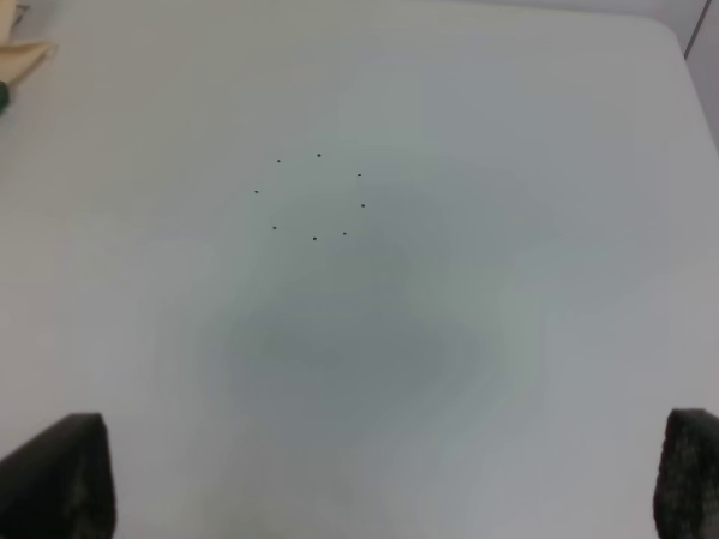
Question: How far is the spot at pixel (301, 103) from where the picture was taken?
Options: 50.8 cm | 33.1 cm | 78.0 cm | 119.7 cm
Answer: 50.8 cm

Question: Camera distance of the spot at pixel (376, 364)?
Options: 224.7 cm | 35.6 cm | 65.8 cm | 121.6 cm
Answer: 35.6 cm

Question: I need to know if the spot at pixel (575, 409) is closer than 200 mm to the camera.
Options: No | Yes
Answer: No

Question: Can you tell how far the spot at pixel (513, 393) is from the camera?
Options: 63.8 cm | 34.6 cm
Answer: 34.6 cm

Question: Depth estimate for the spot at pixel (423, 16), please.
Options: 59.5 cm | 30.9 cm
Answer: 59.5 cm

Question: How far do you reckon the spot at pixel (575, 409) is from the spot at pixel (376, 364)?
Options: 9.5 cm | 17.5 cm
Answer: 9.5 cm

